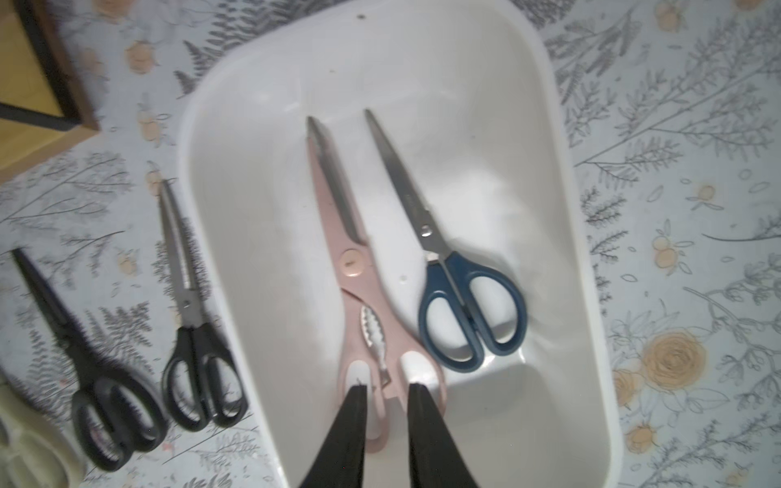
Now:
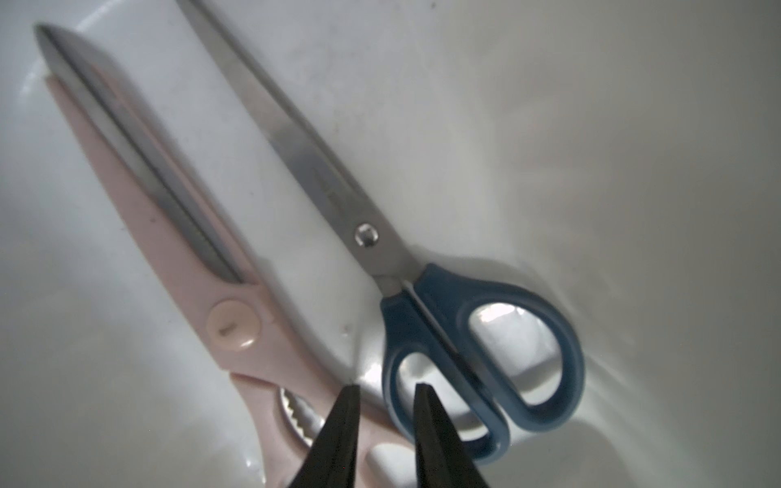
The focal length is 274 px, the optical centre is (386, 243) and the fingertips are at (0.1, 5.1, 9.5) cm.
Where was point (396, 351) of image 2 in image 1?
[429, 294]
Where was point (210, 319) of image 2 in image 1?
[342, 257]
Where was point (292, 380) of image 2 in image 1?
[372, 301]
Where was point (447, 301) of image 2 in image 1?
[461, 270]
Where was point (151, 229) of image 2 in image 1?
[328, 208]
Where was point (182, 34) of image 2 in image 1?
[364, 129]
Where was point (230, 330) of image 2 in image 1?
[350, 264]
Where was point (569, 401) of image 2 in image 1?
[517, 341]
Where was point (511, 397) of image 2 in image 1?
[488, 330]
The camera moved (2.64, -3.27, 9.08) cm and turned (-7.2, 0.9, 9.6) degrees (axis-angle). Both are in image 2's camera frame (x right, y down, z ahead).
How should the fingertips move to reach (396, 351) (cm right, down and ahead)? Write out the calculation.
In image 1: (429, 294)
Lens distortion: small
Corrected for the turn = (429, 294) rotated by (7.2, -0.9, -9.6) degrees = (429, 252)
Shift in y = 252 - 351 = -99 px
Pixels from centre = 252 - 243 = 9 px
Depth = (focal length * move down - pixels from centre * move ahead) / shift = (274 * (-3.27) - 9 * 9.08) / (-99) = (-895.98 - 81.72) / (-99) = -977.7 / (-99) = 9.9 cm
Right of the camera ~ 0.4 cm
Down from the camera ~ 3.6 cm
From the fingertips = (right, down, depth) - fingertips = (0.4, 3.6, 9.9) - (0.1, 5.1, 9.5) = (0.3, -1.5, 0.4) cm
Between the fingers? maybe
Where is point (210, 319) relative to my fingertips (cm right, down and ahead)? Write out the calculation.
In image 1: (342, 257)
Lens distortion: small
Corrected for the turn = (342, 257) rotated by (7.2, -0.9, -9.6) degrees = (338, 230)
Shift in x = 338 - 210 = 128 px
Pixels from centre = 338 - 386 = -48 px
Depth = (focal length * move right - pixels from centre * move ahead) / shift = (274 * 2.64 - (-48) * 9.08) / 128 = (723.36 - (-435.84)) / 128 = 1159.2 / 128 = 9.1 cm
Right of the camera = (x - centre x) * depth / focal length = (210 - 386) * 9.1 / 274 = -5.8 cm
Down from the camera = (y - centre y) * depth / focal length = (319 - 243) * 9.1 / 274 = 2.5 cm
From the fingertips = (right, down, depth) - fingertips = (-5.8, 2.5, 9.1) - (0.1, 5.1, 9.5) = (-5.9, -2.6, -0.4) cm
Between the fingers? no
